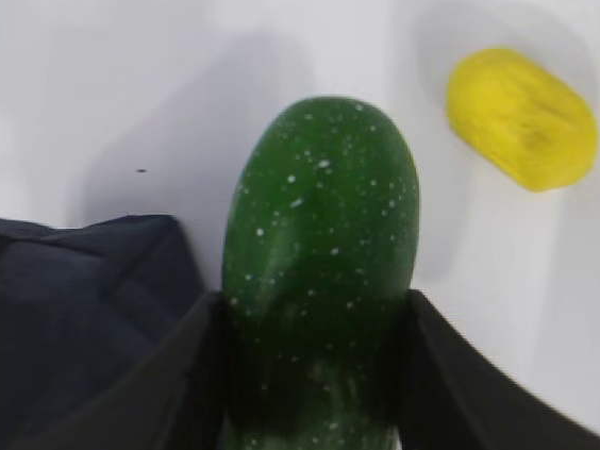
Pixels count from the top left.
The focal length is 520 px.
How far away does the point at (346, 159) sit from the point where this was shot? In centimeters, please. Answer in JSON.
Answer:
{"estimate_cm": 9.8}
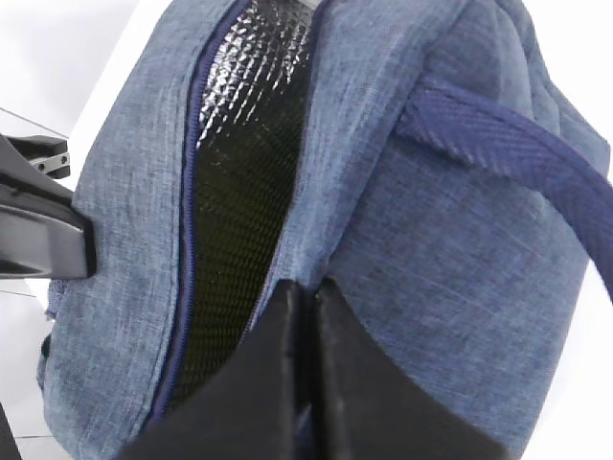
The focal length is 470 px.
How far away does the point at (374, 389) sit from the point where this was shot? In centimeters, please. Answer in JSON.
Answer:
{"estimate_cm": 7.3}
